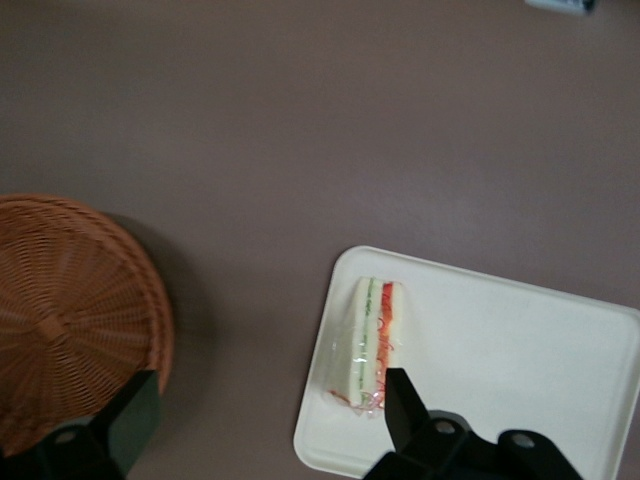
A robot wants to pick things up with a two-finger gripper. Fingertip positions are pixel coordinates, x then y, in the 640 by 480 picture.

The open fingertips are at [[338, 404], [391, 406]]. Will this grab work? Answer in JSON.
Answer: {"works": false, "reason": "slips"}

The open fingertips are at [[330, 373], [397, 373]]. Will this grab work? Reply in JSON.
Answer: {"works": true}

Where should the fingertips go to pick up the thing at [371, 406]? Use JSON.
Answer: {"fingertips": [[335, 388], [387, 387]]}

